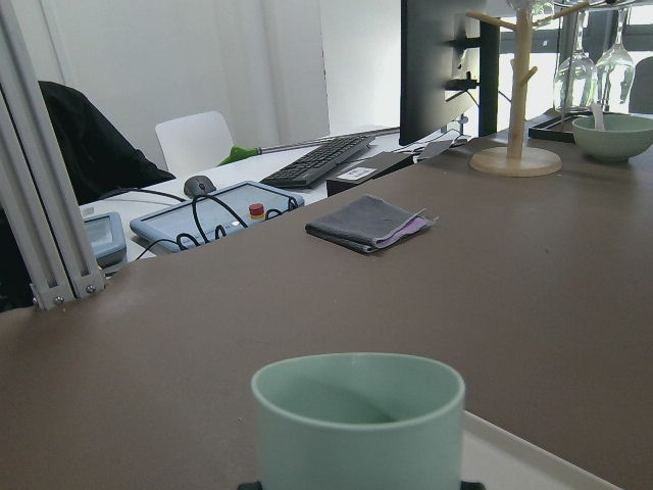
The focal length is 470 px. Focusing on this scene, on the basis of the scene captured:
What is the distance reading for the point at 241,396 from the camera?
0.362 meters

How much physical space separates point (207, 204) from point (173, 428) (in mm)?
713

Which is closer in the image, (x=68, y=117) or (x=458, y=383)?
(x=458, y=383)

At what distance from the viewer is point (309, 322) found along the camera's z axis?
1.465 ft

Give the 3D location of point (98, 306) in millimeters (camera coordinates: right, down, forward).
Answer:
(-242, 62, 502)

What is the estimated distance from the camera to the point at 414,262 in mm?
538

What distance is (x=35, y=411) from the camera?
14.37 inches

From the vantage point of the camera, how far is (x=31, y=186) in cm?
45.7

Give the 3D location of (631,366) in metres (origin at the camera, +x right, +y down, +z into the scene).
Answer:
(0.230, 0.090, 0.357)

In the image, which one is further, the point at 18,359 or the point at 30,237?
the point at 30,237

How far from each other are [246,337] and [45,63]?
7.373 feet

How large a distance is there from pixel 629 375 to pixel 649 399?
0.083 ft

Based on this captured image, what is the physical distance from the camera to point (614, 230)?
1.874 feet

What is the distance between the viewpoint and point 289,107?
2529 mm

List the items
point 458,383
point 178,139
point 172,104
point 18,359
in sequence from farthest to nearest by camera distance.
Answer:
1. point 172,104
2. point 178,139
3. point 18,359
4. point 458,383

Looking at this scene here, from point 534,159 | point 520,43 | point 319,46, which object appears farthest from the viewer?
point 319,46

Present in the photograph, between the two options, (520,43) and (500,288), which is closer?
(500,288)

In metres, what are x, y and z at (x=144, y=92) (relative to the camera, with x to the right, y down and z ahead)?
(-0.931, -0.793, 2.419)

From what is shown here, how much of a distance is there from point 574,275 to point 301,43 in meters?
2.130

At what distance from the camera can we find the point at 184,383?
1.255 feet

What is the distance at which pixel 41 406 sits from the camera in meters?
0.369

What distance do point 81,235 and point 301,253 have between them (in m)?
0.244

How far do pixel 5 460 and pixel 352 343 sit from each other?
0.266 meters
